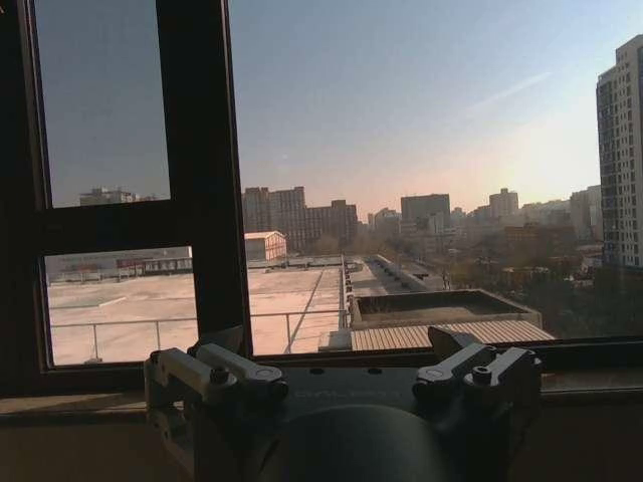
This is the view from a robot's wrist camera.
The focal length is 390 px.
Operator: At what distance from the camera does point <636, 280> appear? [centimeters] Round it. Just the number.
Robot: 94
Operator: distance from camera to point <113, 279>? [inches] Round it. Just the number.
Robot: 40
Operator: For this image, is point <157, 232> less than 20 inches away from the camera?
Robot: No
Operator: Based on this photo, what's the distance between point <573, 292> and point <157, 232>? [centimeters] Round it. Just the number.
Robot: 104
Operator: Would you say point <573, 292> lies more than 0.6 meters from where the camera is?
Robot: Yes
